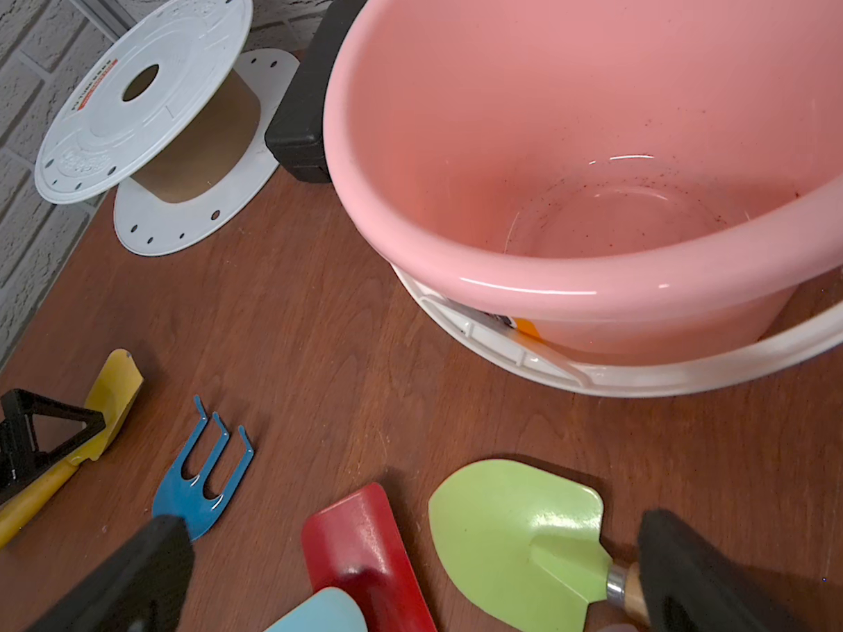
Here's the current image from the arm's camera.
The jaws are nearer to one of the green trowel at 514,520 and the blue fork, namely the green trowel.
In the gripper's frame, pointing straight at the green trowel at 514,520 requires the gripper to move down.
